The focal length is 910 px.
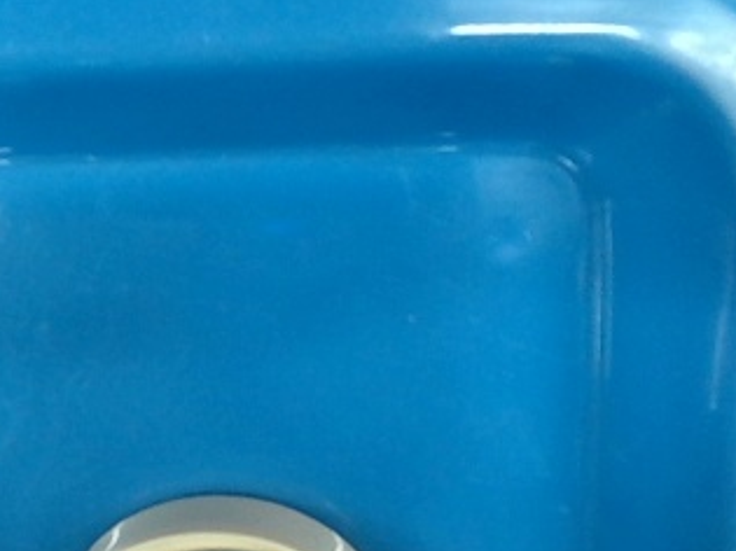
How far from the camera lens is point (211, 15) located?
0.108 m

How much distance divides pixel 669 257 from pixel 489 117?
0.032 m

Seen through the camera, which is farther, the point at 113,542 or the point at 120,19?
the point at 113,542

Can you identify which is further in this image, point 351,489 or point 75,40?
point 351,489

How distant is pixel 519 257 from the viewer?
0.144 metres

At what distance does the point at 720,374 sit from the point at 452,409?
41 millimetres

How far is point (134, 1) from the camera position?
10.7 centimetres

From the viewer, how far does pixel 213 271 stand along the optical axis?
14.2cm

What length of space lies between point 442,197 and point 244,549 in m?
0.062

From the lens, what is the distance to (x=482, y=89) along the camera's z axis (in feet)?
0.401

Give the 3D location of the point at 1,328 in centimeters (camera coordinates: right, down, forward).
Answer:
(-5.9, 0.9, 14.1)

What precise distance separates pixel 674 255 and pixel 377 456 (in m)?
0.055

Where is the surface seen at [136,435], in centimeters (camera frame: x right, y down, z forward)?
(-3.8, 2.6, 14.5)

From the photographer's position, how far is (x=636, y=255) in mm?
136

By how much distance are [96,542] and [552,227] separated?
3.52 inches

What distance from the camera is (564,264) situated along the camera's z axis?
144 mm

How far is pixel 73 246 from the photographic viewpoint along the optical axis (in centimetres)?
14.0

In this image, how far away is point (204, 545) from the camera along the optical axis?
0.135 metres

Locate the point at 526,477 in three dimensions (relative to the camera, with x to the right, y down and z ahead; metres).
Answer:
(0.026, 0.033, 0.148)

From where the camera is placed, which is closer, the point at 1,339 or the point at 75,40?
the point at 75,40
